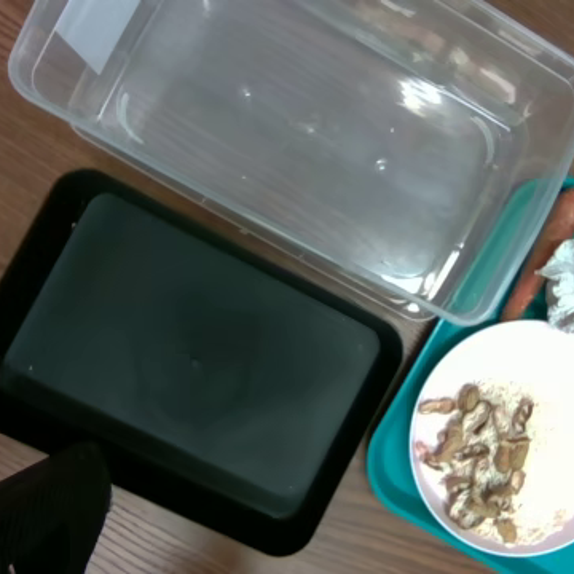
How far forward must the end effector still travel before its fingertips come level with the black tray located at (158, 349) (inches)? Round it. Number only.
10

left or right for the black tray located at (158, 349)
left

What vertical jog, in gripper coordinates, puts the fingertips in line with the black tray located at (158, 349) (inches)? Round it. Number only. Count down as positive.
6

